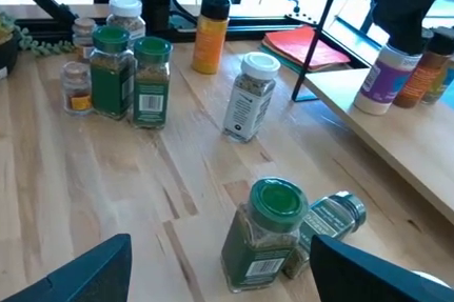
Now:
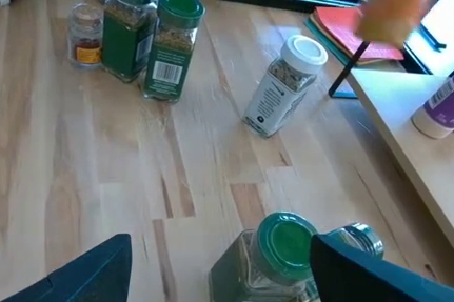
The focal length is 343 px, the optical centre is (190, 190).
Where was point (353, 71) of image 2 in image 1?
[307, 75]
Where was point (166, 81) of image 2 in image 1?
[152, 110]
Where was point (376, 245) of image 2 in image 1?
[358, 207]
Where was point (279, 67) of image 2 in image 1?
[243, 80]
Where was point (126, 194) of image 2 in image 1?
[136, 206]
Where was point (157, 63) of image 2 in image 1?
[141, 96]
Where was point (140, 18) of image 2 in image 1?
[121, 63]
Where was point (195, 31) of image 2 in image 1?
[167, 64]
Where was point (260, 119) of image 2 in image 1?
[237, 127]
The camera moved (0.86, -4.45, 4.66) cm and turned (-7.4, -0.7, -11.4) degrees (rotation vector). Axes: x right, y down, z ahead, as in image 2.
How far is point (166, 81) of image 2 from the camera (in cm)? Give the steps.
Match in image 1: (152, 110)
Lens distortion: small
Corrected for the turn = (152, 110) rotated by (7.4, 0.7, 11.4) degrees = (176, 56)
Disparity in y = 56 − 81 = -25 px
Pixels from centre = 56 − 190 = -134 px
Depth = (focal length × move down − pixels from centre × move ahead) / disparity = (343 × (-4.45) − (-134) × 4.66) / (-25) = (-1526.35 − (-624.44)) / (-25) = -901.91 / (-25) = 36.1 cm
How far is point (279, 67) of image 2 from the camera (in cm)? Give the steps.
Match in image 1: (243, 80)
Lens distortion: small
Corrected for the turn = (243, 80) rotated by (7.4, 0.7, 11.4) degrees = (276, 43)
Disparity in y = 43 − 67 = -24 px
Pixels from centre = 43 − 190 = -147 px
Depth = (focal length × move down − pixels from centre × move ahead) / disparity = (343 × (-4.45) − (-147) × 4.66) / (-24) = (-1526.35 − (-685.02)) / (-24) = -841.33 / (-24) = 35.1 cm
